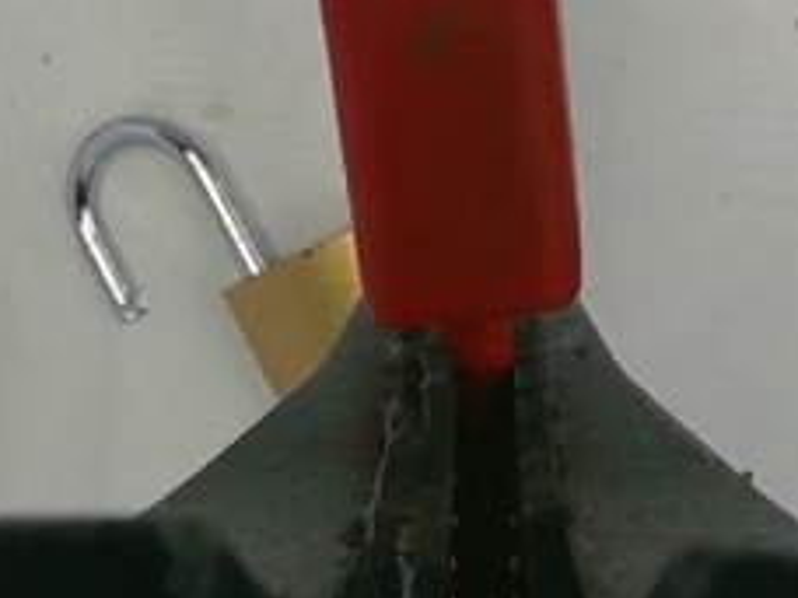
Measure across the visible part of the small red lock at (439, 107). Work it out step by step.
True size ≈ 1.7 cm
Edge pixels: (338, 117), (565, 96)
Size in the image = √((565 − 338)² + (117 − 96)²) = 228 px
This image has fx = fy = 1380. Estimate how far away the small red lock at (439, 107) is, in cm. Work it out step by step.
Depth = focal length × true size ÷ size in the image = 1380 × 1.7 ÷ 228 = 10.3 cm
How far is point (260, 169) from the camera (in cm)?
29.6
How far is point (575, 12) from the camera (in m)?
0.283
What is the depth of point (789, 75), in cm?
27.9
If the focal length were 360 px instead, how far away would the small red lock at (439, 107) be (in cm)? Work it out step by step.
Depth = focal length × true size ÷ size in the image = 360 × 1.7 ÷ 228 = 2.7 cm
